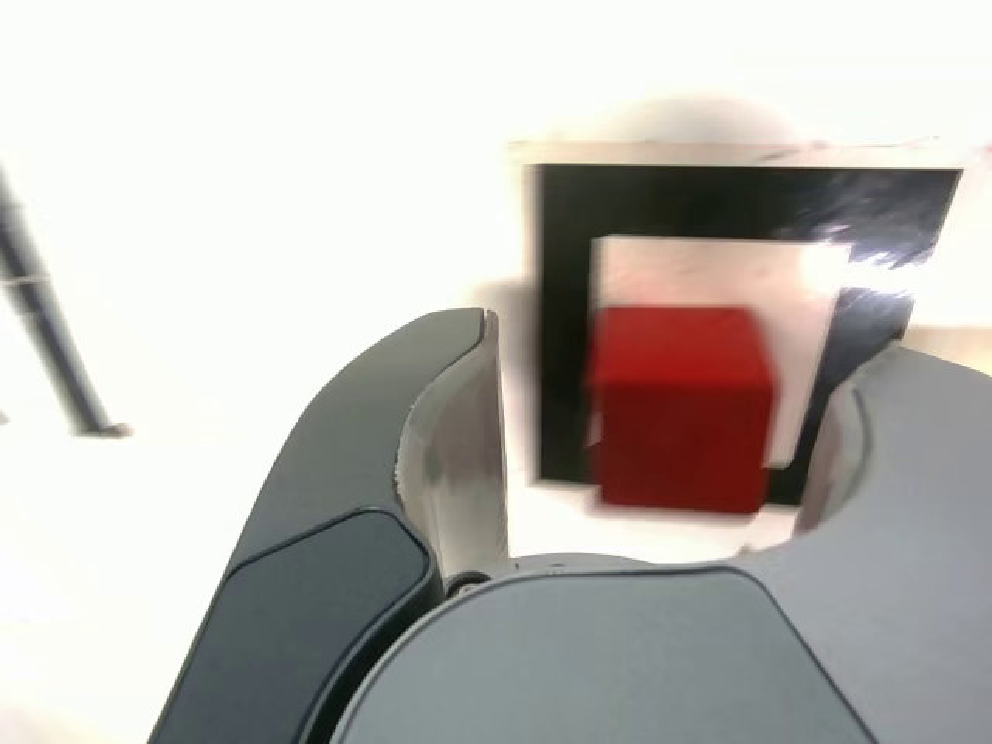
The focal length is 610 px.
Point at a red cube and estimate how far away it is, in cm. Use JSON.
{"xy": [679, 375], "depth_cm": 13.5}
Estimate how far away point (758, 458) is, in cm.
13.7
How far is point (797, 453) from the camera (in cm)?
18.1
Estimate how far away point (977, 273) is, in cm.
14.6
